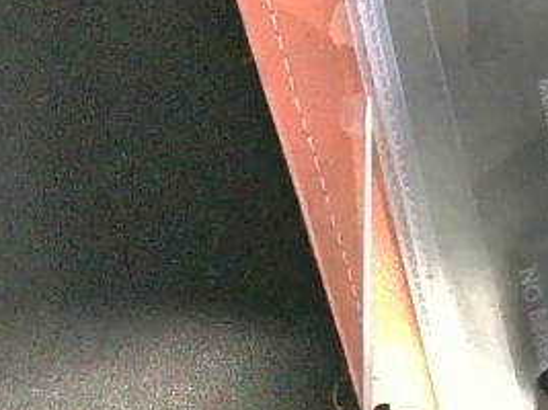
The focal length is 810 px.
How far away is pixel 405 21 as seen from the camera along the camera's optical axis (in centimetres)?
10.5

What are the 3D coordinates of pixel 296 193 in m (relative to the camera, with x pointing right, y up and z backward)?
(0.003, 0.002, -0.119)

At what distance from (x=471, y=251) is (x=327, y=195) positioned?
2.3 cm

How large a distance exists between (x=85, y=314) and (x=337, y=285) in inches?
1.44

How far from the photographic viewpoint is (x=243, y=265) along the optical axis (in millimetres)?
122

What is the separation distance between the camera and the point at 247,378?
0.416 ft

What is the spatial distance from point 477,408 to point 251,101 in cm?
6.0

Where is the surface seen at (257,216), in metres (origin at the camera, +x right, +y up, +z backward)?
(-0.002, -0.002, -0.120)

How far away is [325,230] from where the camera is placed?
11.7 cm

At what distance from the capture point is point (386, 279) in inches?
4.62

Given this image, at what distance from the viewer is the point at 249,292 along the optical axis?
0.12 m

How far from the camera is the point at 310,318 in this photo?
0.13 m

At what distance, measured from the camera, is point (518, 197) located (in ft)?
0.38

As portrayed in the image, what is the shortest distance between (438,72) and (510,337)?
0.04 m
